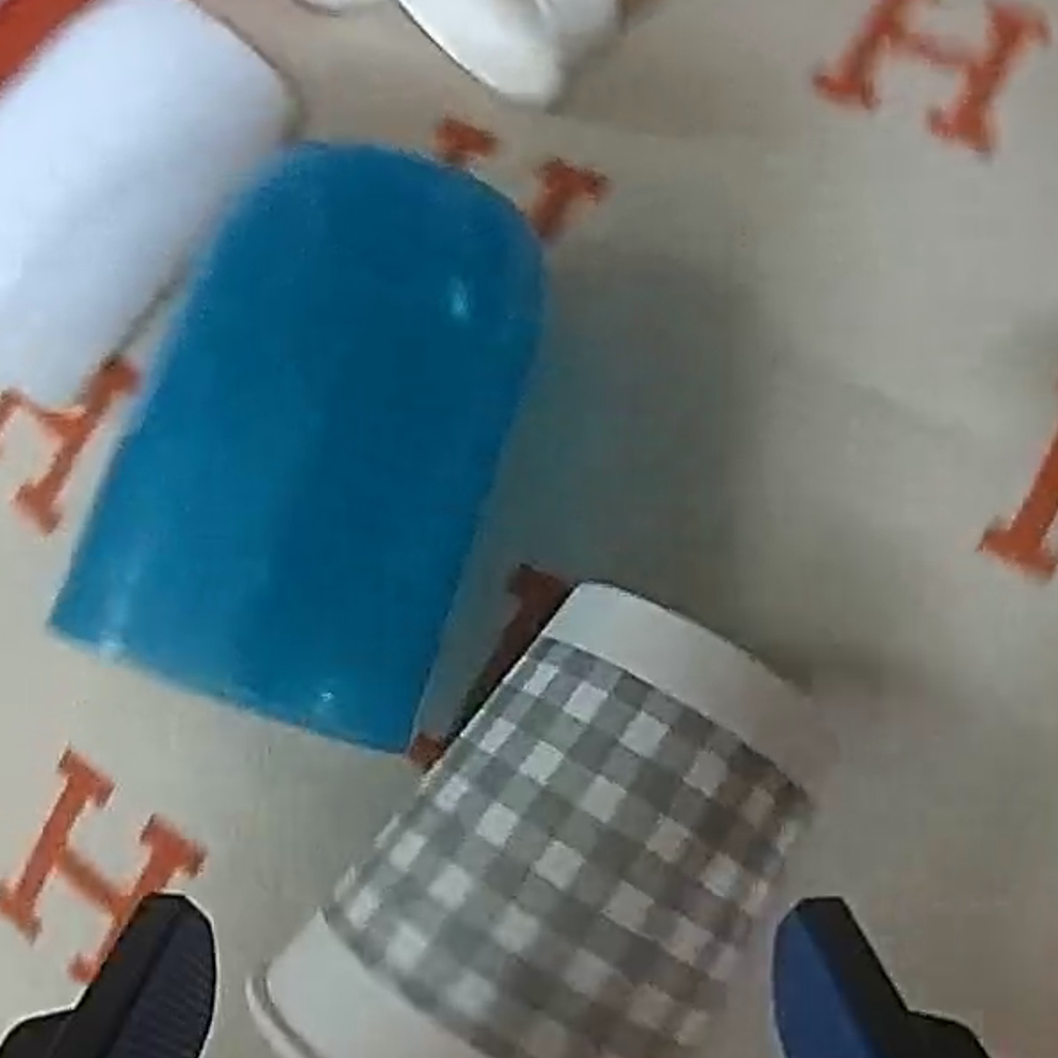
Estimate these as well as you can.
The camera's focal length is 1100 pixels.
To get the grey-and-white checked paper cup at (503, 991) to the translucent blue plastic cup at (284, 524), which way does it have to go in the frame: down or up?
Up.
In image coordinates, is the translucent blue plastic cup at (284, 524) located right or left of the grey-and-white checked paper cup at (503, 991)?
Left.
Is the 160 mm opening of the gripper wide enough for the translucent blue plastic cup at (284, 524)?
Yes.
